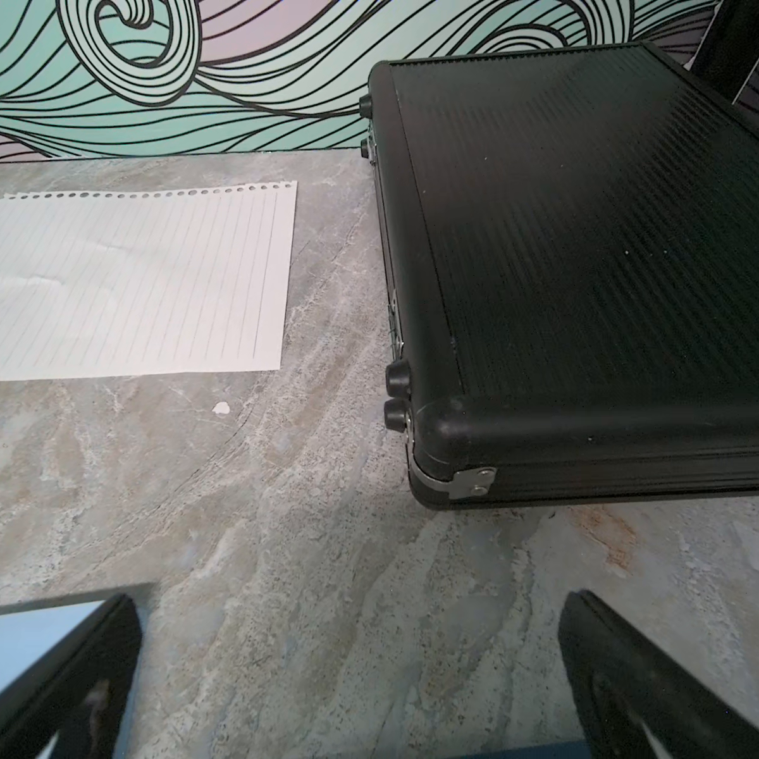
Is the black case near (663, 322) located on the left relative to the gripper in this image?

No

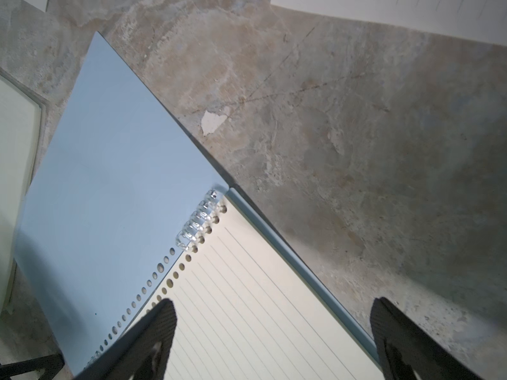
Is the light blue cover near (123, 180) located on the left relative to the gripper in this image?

Yes

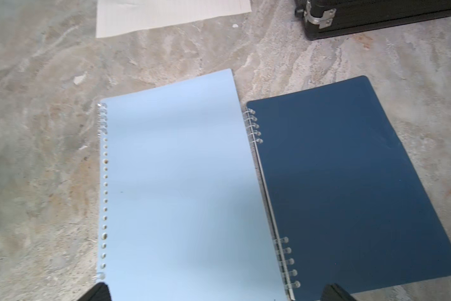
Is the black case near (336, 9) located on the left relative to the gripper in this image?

No

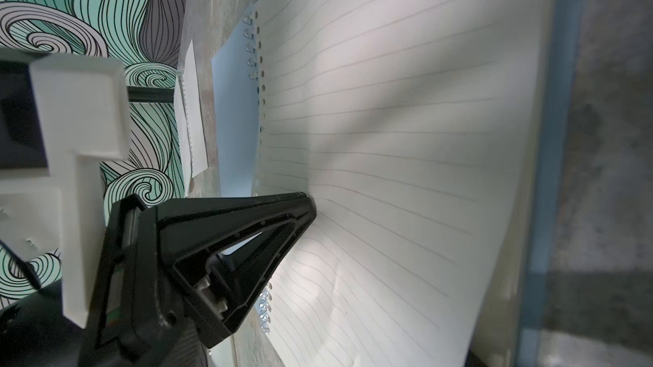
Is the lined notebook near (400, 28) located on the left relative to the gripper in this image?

No

